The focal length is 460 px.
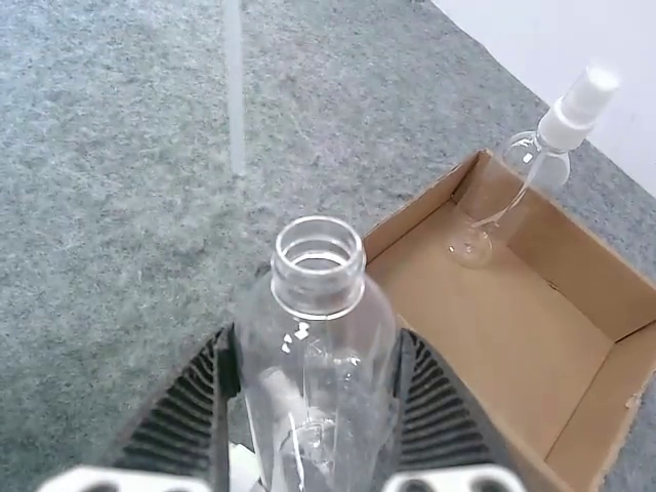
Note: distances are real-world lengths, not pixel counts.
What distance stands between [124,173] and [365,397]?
0.311m

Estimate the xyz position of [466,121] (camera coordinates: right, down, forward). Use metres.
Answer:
(0.143, -0.139, 0.514)

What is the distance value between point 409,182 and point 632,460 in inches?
11.09

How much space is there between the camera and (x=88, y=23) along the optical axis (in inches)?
17.36

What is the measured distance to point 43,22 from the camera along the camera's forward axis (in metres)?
0.428

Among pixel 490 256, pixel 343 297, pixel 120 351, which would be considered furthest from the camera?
pixel 490 256

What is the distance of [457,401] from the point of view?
0.097 meters

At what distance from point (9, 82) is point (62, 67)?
0.044 metres

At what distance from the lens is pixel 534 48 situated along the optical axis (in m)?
0.522

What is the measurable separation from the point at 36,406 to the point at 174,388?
0.716ft

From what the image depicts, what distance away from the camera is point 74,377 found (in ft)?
0.898

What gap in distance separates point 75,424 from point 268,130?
0.272m

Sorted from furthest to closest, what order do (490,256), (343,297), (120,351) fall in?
(490,256)
(120,351)
(343,297)

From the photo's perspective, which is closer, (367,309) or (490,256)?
(367,309)

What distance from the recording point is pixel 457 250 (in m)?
0.408

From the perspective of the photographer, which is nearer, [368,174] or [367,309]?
[367,309]

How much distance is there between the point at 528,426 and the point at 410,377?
0.280 m

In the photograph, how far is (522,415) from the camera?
34.1cm

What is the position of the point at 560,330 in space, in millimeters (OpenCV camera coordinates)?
(187, 70, 389)

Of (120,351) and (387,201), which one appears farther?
(387,201)

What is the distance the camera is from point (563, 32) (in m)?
0.492

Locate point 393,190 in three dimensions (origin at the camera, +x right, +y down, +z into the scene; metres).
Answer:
(0.052, -0.053, 0.430)

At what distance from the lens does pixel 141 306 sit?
308 mm
